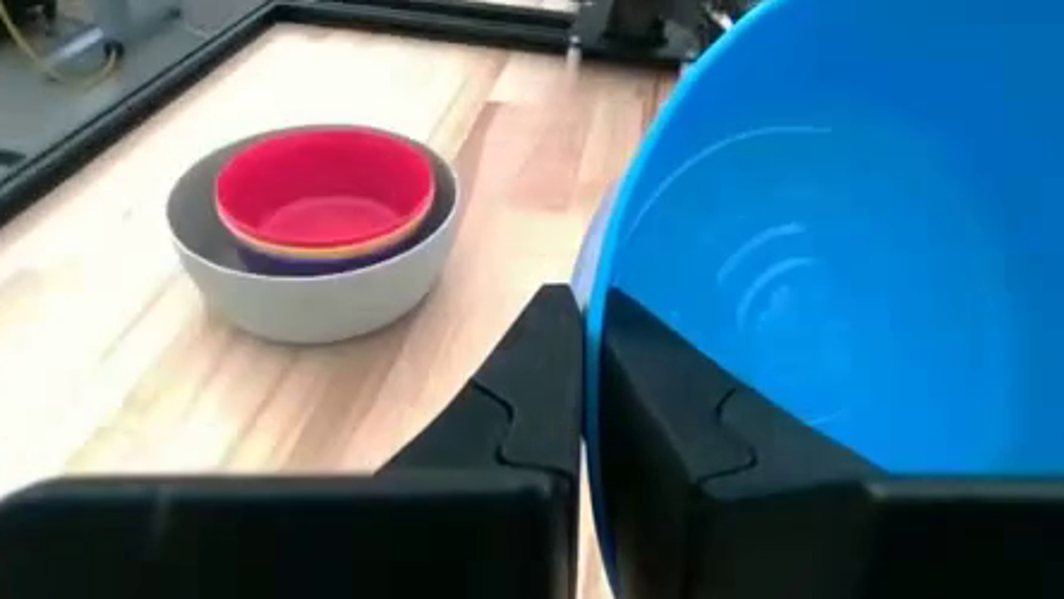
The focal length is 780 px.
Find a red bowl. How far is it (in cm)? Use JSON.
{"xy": [327, 188], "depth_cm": 49.2}
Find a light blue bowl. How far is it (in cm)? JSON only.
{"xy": [940, 224], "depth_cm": 14.6}
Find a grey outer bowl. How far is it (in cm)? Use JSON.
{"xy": [331, 307], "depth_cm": 39.4}
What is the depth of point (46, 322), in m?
0.425
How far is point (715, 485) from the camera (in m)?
0.058
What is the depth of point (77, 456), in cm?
35.2
